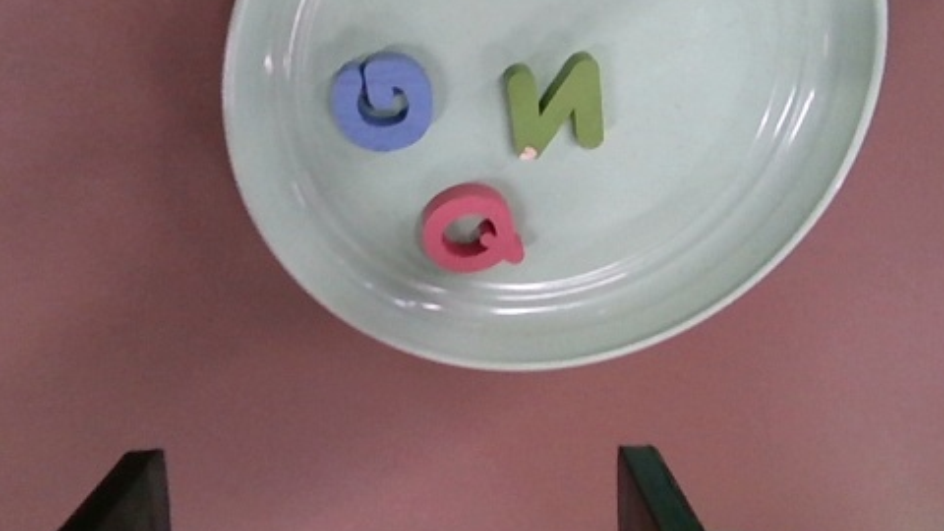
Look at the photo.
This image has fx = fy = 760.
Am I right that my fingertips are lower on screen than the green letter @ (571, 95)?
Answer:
Yes.
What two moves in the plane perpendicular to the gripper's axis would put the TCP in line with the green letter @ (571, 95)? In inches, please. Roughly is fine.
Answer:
2 in right; 3 in up.
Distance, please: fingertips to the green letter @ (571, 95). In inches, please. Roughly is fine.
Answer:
5 in.
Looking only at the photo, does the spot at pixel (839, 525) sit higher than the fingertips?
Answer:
No.
